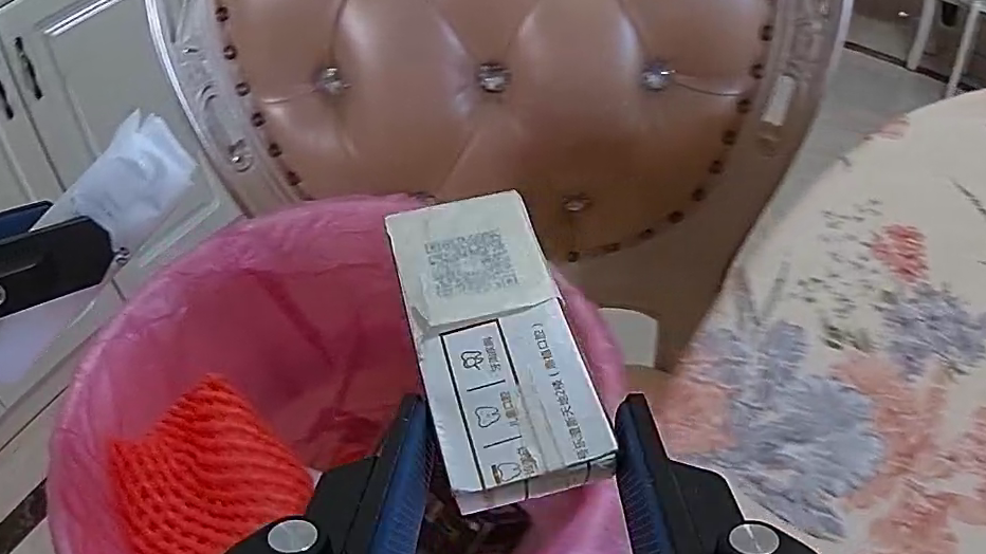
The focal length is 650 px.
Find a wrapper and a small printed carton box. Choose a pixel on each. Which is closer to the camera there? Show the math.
Wrapper: pixel (138, 183), depth ≈ 15.5 cm
Small printed carton box: pixel (497, 342), depth ≈ 12.5 cm
Depths: 12.5 < 15.5
Closer: small printed carton box
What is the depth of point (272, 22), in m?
0.44
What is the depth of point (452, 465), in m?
0.11
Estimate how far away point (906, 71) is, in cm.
219.9
